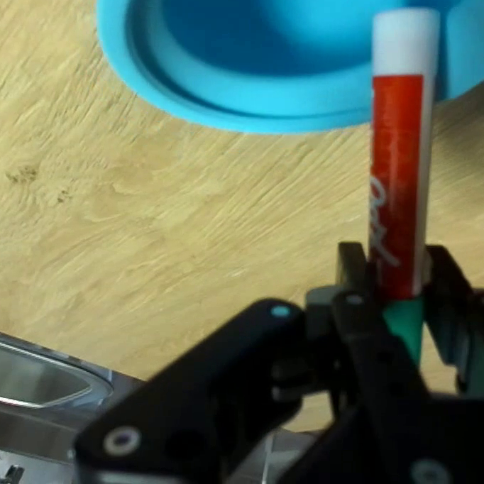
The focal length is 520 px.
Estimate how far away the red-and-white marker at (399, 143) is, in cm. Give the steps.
Real size ≈ 7.9 cm
Edges: (391, 299), (407, 8)
Size in the image = √((407 − 391)² + (299 − 8)²) = 291 px
Distance = focal length × real size ÷ size in the image = 520 × 7.9 ÷ 291 = 14.1 cm
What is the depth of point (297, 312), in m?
0.121
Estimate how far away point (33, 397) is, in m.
0.861
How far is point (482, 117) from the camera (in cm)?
23.6
